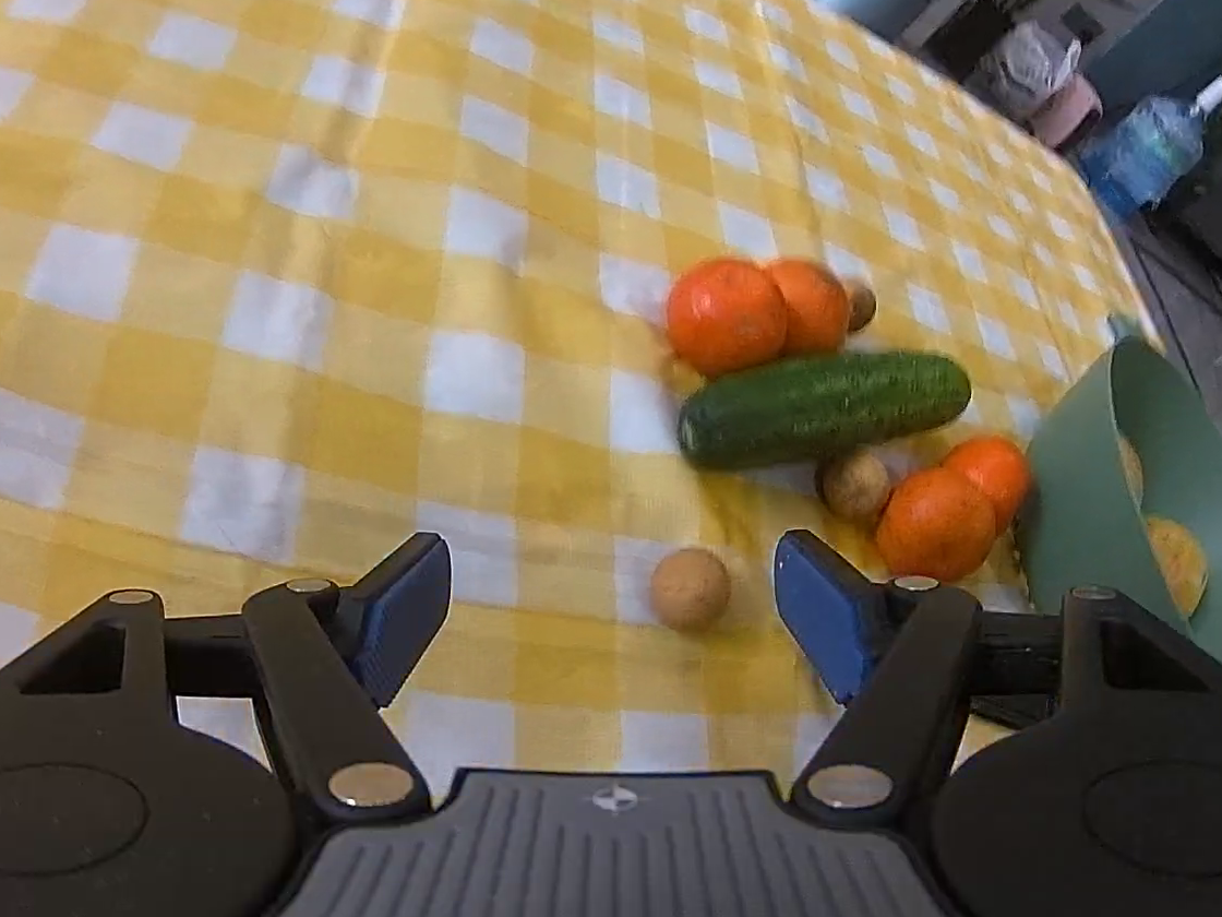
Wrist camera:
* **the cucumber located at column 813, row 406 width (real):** 3.5cm
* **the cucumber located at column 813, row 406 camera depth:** 27.0cm
